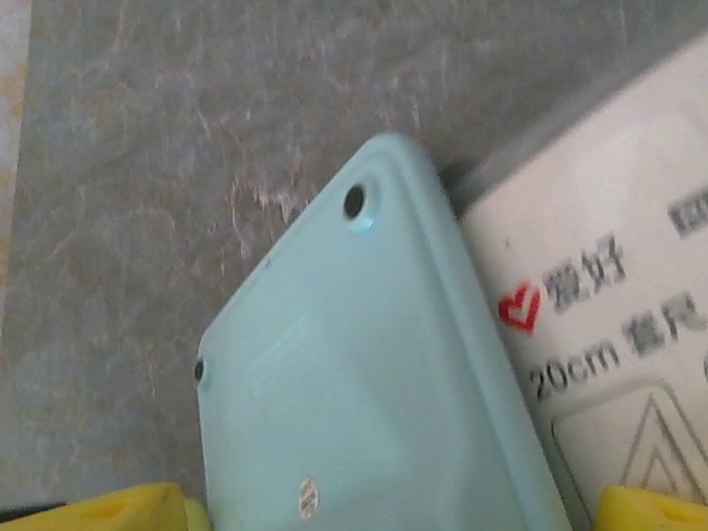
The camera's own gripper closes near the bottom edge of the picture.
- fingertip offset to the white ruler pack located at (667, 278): Right by 45 mm, up by 36 mm, forward by 15 mm.
